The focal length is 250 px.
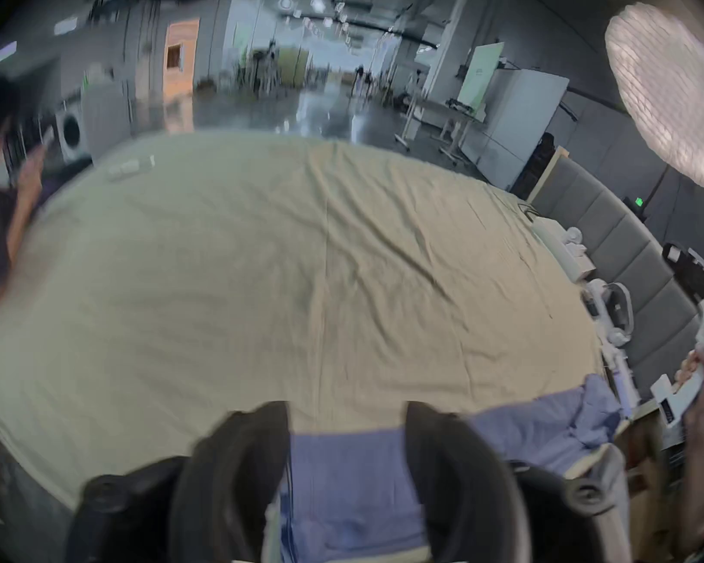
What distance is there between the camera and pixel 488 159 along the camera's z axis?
2.901m

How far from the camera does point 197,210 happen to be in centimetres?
39.6

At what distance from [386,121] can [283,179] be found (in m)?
4.554

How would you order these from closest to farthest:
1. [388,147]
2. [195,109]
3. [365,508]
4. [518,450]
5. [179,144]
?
[365,508] → [518,450] → [179,144] → [388,147] → [195,109]

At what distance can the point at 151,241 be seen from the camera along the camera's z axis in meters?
0.319

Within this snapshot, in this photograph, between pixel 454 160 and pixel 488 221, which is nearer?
pixel 488 221

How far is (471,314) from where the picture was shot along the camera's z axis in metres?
0.377

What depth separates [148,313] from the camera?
241 mm

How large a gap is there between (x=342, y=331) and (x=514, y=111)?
148.12 inches

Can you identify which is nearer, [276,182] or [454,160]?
[276,182]

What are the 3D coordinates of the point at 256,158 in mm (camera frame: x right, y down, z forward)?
(-263, -344, 597)

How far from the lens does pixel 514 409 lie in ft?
0.890

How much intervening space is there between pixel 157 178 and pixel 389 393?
0.695m

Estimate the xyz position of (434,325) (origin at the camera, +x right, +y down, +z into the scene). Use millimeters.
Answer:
(120, 63, 341)

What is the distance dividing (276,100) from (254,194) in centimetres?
505.5

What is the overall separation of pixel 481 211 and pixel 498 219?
0.072 metres

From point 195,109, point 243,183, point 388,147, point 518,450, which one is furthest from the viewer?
point 195,109

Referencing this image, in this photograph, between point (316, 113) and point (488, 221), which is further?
point (316, 113)

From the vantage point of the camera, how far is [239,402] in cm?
20.9

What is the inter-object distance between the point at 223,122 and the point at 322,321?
3569 millimetres

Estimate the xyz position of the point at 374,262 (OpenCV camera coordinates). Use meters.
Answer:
(0.036, -0.031, 0.399)

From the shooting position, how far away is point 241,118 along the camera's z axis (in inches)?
109.15

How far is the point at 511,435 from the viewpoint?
242 mm
